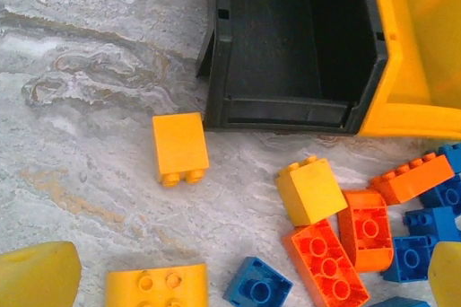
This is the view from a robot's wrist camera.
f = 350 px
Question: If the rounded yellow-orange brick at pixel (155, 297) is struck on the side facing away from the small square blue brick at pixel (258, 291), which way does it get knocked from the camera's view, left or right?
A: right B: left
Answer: A

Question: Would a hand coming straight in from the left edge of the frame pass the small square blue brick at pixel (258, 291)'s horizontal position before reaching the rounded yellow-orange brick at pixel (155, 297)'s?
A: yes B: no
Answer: B

